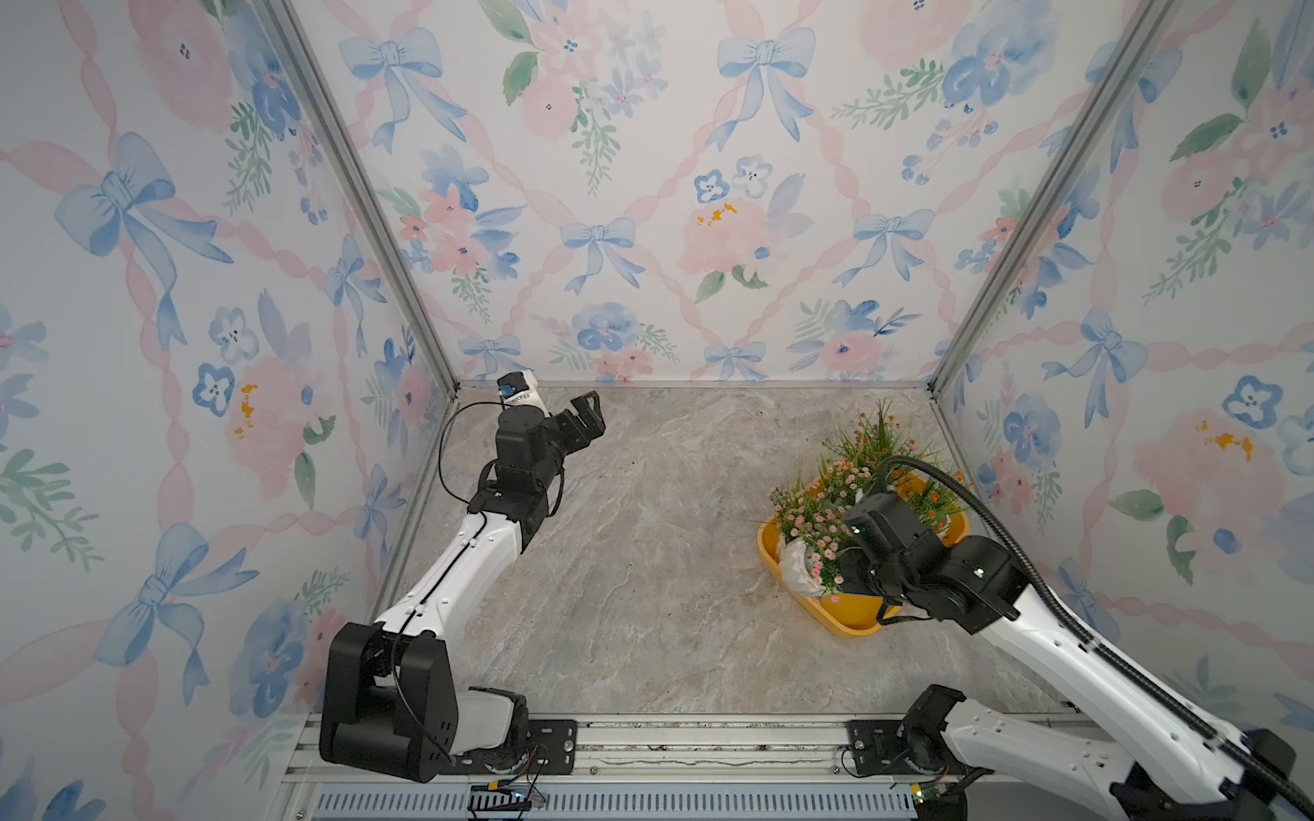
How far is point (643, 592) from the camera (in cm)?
91.0
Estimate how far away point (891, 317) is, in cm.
112.7
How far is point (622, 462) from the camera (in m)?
1.087
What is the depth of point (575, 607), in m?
0.892
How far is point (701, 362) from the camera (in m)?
1.224
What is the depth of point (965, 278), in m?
1.044
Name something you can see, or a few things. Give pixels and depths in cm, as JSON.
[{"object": "potted plant orange red flowers", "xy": [938, 507], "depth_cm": 87.4}, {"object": "potted plant pink flowers", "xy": [823, 495], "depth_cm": 83.9}, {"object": "potted plant pink front", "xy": [807, 552], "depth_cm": 72.8}]
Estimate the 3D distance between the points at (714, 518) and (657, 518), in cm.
11.2
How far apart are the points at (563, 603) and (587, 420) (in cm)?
35.3
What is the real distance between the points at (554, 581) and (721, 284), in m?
0.673
